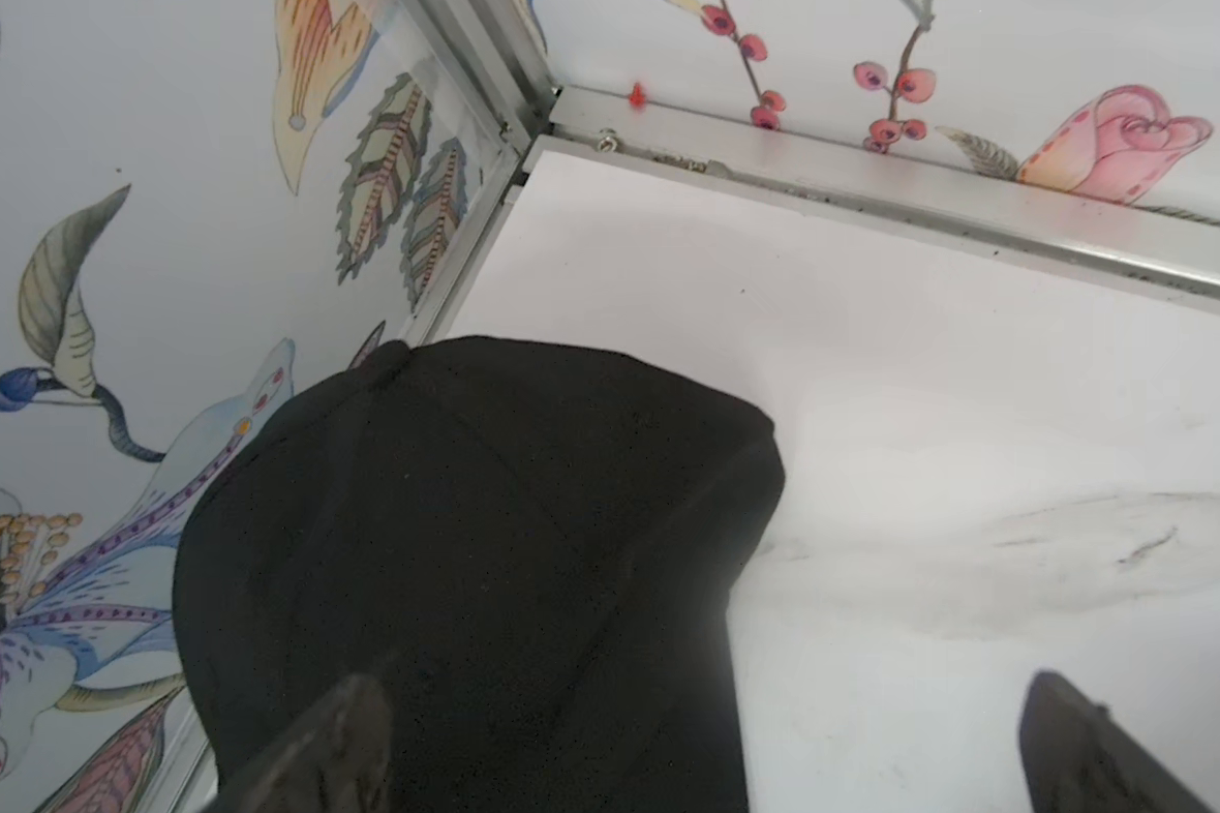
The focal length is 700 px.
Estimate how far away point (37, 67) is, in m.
0.20
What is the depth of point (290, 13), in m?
0.26
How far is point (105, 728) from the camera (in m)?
0.27
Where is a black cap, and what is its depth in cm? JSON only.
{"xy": [485, 521], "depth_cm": 16.2}
